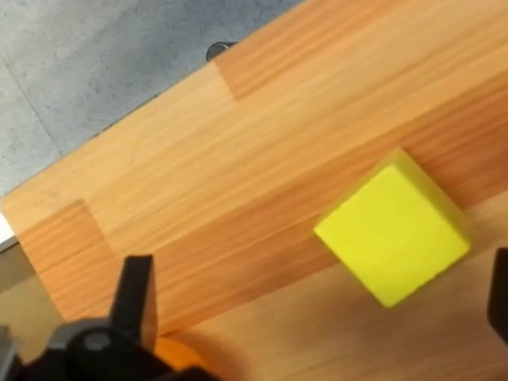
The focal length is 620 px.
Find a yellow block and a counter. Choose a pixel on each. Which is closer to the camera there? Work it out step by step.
Yellow block: pixel (394, 235), depth ≈ 15.7 cm
Counter: pixel (278, 161), depth ≈ 19.0 cm
Depths: 15.7 < 19.0
Closer: yellow block
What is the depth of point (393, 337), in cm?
19.3
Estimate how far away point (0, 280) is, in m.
0.356
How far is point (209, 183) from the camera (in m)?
0.201
